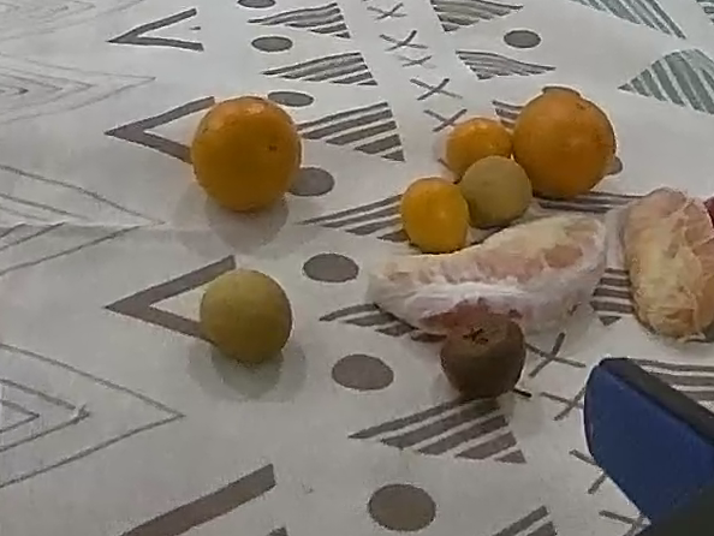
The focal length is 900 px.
Question: Hey, quick one: is the yellow-green fruit near [242, 308] or the orange near [248, 140] the smaller object in real life?
Answer: yellow-green fruit

Question: Which vertical direction in the image is the yellow-green fruit near [242, 308] from the orange near [248, 140]? Answer up or down.
Answer: down

